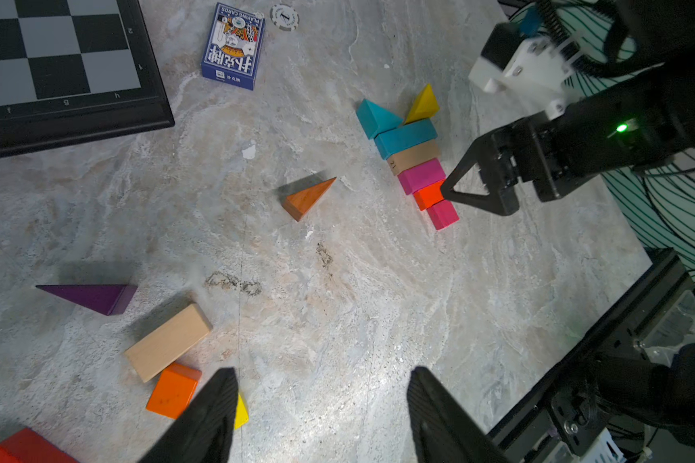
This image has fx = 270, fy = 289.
1. The beige block at (168, 343) width?
1.1 inches
